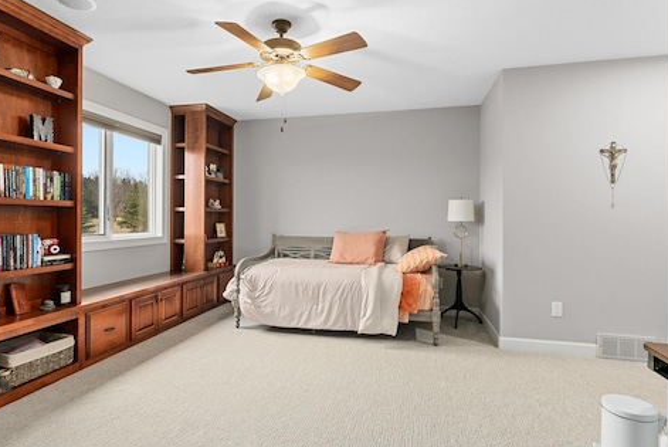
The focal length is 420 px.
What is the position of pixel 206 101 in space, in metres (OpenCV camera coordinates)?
(-1.56, -1.47, 4.94)

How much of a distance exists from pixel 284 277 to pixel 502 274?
209 cm

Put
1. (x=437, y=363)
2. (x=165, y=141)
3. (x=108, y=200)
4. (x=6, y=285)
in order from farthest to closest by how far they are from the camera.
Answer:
(x=165, y=141)
(x=108, y=200)
(x=437, y=363)
(x=6, y=285)

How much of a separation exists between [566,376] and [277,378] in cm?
217

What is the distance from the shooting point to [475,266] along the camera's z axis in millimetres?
5237

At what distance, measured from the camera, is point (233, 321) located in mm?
4680

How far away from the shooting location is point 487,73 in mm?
4078

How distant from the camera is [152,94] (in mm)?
4569

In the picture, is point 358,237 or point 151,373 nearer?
point 151,373

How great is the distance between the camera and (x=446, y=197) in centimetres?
549

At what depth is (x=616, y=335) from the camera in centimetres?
376

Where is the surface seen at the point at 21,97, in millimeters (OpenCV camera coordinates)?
(-2259, -914, 2846)

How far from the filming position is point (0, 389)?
2.41 meters

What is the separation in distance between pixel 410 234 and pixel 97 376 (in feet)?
13.0

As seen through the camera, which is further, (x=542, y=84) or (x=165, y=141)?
(x=165, y=141)

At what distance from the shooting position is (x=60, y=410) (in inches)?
93.0

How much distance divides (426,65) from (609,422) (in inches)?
119

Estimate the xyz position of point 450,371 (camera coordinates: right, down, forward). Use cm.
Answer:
(90, 116, 332)

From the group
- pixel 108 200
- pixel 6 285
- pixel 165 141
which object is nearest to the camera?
pixel 6 285

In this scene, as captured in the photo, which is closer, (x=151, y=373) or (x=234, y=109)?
(x=151, y=373)

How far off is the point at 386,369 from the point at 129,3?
3.17 m

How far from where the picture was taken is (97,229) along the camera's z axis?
405cm

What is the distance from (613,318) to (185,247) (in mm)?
4524
